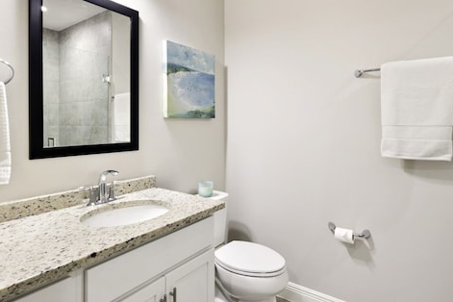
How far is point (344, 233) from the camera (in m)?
1.61
